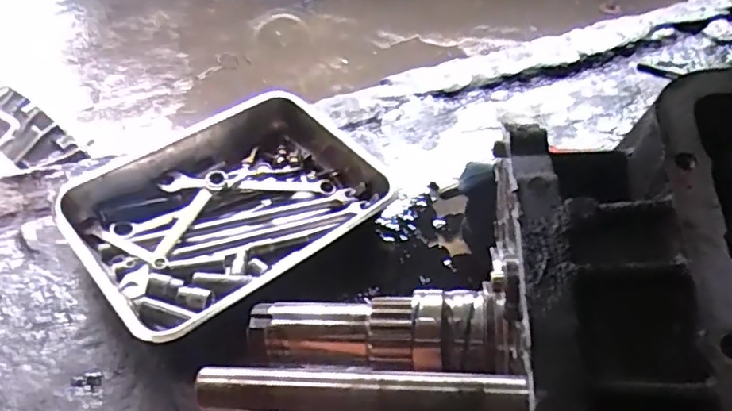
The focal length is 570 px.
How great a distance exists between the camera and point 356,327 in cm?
44.6

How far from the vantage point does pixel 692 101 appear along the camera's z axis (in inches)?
12.27

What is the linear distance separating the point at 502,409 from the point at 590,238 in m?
0.097

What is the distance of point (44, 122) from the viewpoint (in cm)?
149.7

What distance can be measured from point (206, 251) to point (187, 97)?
1.900 meters

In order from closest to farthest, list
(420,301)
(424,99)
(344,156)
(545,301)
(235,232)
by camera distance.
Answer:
(545,301), (420,301), (235,232), (344,156), (424,99)

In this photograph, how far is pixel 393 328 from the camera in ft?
1.408

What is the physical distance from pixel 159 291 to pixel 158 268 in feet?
0.132

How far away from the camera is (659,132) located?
0.306m

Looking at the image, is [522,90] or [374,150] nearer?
[374,150]

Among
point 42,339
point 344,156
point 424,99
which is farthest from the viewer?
point 424,99

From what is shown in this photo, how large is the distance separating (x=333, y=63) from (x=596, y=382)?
266.7 cm

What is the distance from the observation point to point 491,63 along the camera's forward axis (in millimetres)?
1037

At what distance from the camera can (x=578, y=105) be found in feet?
3.210

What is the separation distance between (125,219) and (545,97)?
2.322 feet

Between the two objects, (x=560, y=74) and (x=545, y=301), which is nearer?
(x=545, y=301)

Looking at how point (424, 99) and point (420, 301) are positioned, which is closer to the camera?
point (420, 301)

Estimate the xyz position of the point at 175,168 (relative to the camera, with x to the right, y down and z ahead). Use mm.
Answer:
(-271, -53, 812)

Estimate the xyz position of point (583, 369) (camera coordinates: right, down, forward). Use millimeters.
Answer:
(96, 73, 252)

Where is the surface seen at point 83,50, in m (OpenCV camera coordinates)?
(-1.245, -0.685, 2.515)

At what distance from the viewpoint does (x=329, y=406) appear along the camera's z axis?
0.981 feet

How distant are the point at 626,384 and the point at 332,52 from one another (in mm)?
2717

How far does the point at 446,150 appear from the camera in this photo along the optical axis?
2.962 ft
